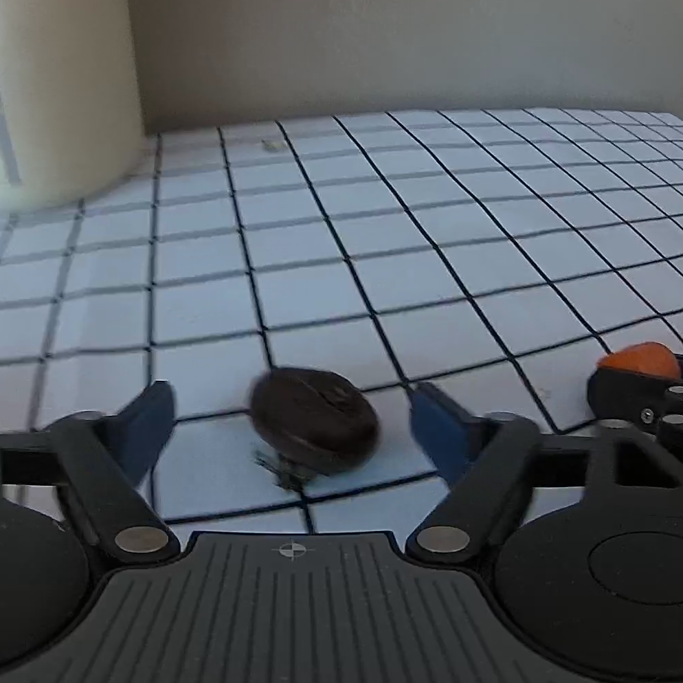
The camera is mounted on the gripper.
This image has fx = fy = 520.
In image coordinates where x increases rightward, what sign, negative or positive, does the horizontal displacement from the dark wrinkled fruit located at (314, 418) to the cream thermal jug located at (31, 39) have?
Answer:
Negative
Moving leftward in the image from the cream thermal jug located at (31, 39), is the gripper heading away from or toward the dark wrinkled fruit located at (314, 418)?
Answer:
Away from
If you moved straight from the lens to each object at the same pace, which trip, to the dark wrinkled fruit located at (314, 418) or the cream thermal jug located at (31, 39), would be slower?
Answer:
The cream thermal jug
